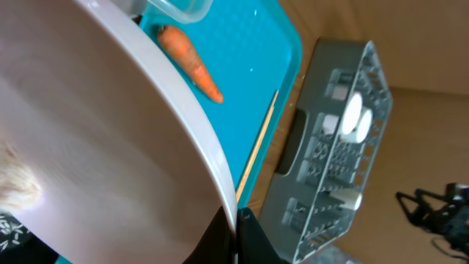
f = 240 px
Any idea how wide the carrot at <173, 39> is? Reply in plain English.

From the image, the width of the carrot at <173, 39> is estimated at 0.9 inches.

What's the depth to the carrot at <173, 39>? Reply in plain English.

The carrot at <173, 39> sits 9.5 inches from the camera.

